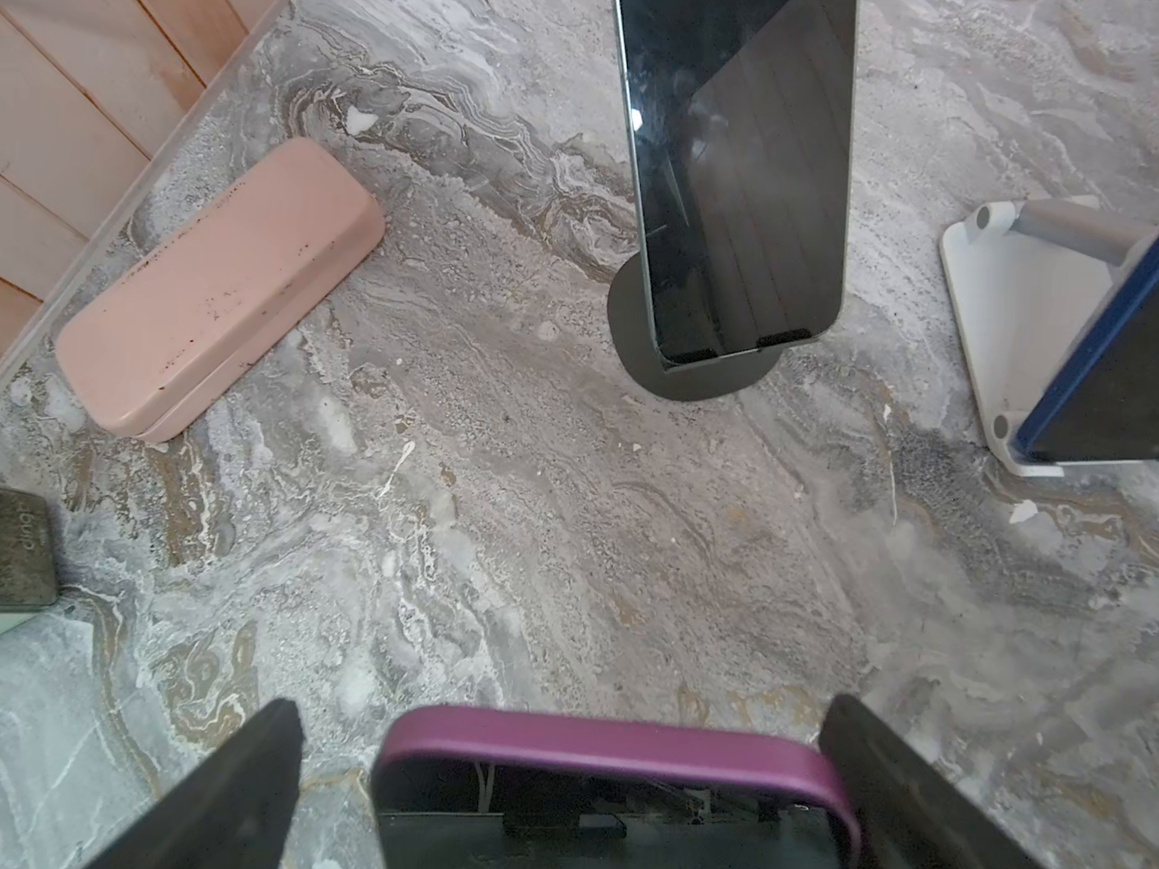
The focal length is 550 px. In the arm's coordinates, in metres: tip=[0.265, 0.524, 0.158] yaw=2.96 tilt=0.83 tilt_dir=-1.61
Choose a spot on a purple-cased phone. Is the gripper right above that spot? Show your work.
Purple-cased phone: pixel (611, 834)
Where the gripper would land: (552, 726)
Offset right in the image ≈ 0.010 m
Offset up in the image ≈ -0.011 m
Image right, in the arm's axes = (cos(yaw), sin(yaw)) = (cos(2.96), sin(2.96)) = (-0.984, 0.181)
Image up, in the arm's axes = (-sin(yaw), cos(yaw)) = (-0.181, -0.984)
Move = offset right × image right + offset up × image up = 0.010 × (-0.984, 0.181) + (-0.011) × (-0.181, -0.984) = (-0.008, 0.013) m
Goal = tip + move = (0.265, 0.524) + (-0.008, 0.013) = (0.257, 0.537) m
Distance to move = √((-0.008)² + 0.013²) = 0.015 m
Lined up (within 0.02 m)? 0.015 < 0.02, so yes
